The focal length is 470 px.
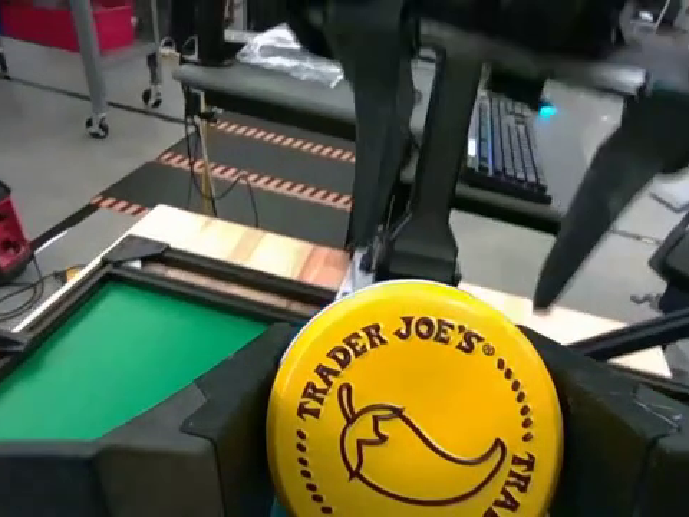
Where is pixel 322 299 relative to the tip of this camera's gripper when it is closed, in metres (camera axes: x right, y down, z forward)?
(-0.041, 0.032, 0.486)

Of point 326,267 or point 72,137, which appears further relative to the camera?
point 72,137

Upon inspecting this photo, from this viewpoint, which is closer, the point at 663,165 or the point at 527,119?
the point at 663,165

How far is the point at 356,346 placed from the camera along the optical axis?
7.3 cm

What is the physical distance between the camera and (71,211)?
2.115 m

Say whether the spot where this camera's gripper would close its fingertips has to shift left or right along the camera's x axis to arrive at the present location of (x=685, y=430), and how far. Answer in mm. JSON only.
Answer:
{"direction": "right", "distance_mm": 30}

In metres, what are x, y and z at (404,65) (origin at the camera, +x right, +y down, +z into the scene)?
(0.021, -0.067, 0.161)

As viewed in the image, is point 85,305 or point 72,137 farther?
point 72,137

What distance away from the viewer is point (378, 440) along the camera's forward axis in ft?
0.233

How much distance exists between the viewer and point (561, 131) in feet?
3.495

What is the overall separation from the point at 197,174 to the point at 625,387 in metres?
1.037

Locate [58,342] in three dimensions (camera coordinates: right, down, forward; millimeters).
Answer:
(-309, 91, 507)

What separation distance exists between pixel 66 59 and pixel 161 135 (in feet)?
5.197

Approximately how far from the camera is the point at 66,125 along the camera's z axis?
9.097 feet

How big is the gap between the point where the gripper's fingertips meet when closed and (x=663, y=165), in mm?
102

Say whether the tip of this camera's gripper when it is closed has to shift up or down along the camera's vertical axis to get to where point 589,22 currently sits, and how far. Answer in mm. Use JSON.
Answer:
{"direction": "up", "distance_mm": 94}

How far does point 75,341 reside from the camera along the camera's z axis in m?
0.511

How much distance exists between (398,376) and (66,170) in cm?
276.8

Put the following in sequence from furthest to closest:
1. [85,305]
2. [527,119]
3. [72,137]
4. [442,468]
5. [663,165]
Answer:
[72,137]
[527,119]
[85,305]
[663,165]
[442,468]

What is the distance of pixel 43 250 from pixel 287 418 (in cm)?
217.4

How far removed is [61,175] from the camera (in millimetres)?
2344

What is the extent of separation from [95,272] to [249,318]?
0.660 ft

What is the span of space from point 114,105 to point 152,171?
37.22 inches

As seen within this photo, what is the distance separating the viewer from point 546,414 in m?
0.071

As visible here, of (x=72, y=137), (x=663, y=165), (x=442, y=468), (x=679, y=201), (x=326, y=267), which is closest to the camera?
(x=442, y=468)

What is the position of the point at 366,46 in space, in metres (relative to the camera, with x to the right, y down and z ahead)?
(0.007, -0.070, 0.154)

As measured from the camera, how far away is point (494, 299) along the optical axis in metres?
0.646
